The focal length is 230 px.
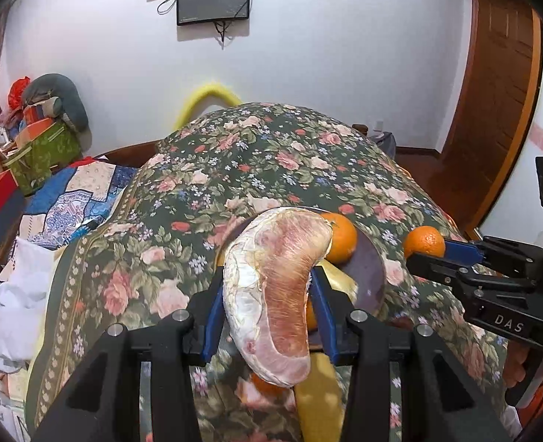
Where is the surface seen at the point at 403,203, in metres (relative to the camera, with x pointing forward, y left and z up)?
(0.371, -0.245, 0.031)

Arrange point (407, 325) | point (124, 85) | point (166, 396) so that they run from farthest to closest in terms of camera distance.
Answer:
1. point (124, 85)
2. point (407, 325)
3. point (166, 396)

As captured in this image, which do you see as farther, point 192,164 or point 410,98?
point 410,98

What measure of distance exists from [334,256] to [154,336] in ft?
0.696

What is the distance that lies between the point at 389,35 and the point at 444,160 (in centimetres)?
133.7

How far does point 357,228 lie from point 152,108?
4.663 ft

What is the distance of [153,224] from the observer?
0.967 feet

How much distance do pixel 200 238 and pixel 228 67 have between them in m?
1.248

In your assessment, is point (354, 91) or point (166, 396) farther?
point (354, 91)

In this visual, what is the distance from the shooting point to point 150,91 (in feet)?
3.550

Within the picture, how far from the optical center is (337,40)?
1.068 meters

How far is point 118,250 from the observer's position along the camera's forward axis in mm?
249

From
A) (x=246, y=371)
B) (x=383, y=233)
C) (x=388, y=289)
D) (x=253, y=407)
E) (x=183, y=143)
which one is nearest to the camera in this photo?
(x=253, y=407)

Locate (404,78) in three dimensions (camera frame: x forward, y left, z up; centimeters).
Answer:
(129.0, -104.1, 109.5)

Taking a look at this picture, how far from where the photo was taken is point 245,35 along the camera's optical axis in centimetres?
98.3

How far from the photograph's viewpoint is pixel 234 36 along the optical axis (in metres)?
0.977

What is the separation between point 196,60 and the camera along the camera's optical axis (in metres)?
1.033

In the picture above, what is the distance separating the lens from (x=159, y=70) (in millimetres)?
1008

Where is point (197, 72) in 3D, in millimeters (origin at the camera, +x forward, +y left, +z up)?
(1087, 439, 872)

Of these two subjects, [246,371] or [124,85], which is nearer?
[246,371]

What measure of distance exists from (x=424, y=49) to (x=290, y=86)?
1.204m

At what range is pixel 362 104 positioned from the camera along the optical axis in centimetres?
142.7

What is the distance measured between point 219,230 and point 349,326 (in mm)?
260
